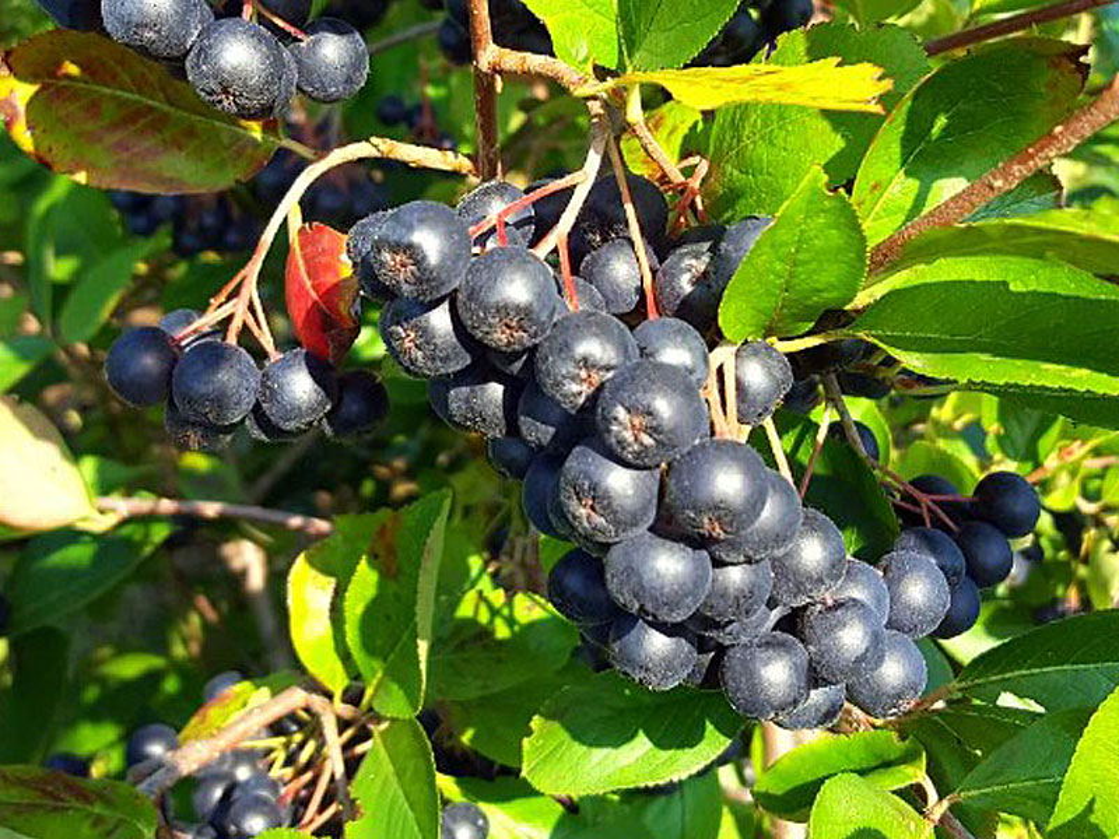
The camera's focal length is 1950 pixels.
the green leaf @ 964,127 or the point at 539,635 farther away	point at 539,635
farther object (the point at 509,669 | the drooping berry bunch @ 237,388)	point at 509,669
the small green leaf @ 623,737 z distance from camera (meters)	0.230
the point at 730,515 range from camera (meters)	0.186
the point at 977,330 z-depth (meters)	0.193
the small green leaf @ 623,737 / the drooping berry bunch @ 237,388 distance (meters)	0.061
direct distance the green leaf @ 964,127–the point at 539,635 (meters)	0.098
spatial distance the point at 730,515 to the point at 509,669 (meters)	0.090
